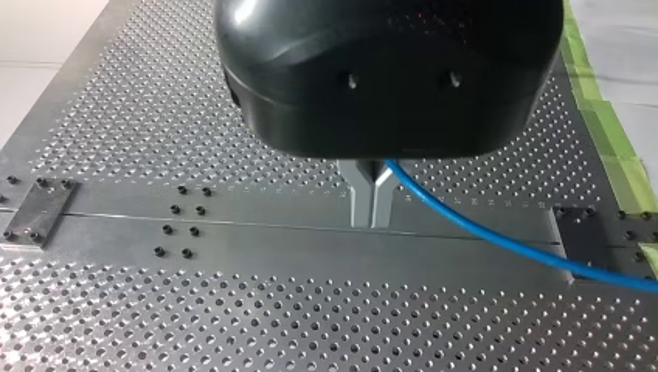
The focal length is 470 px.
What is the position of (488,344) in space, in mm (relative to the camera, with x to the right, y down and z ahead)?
(149, 140, 460)

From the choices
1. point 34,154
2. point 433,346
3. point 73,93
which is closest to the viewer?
point 433,346

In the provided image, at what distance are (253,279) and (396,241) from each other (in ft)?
0.540

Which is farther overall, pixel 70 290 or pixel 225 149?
pixel 225 149

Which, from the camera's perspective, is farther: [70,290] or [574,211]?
[574,211]

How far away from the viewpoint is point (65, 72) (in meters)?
0.729

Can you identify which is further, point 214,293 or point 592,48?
point 592,48

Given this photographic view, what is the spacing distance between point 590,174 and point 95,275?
23.69 inches

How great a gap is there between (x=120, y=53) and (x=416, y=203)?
54.1 centimetres

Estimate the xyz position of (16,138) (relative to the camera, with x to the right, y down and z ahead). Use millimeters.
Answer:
(-428, -83, 635)

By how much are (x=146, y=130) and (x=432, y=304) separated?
1.451ft

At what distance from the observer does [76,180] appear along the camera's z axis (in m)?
0.587

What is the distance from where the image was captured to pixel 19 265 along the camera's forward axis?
0.509 metres

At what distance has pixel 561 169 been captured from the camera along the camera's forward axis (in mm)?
610

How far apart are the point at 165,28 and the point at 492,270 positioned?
0.665 m

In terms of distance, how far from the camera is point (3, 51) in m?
0.808

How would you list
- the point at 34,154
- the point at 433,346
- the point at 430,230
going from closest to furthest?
the point at 433,346, the point at 430,230, the point at 34,154

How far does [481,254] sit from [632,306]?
0.512ft

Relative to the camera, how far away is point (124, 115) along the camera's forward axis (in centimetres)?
66.8

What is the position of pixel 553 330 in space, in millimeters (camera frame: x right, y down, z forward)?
(217, 129, 469)

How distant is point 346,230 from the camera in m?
0.545

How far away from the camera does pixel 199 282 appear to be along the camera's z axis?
498mm

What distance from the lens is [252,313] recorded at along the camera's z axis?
0.476 m
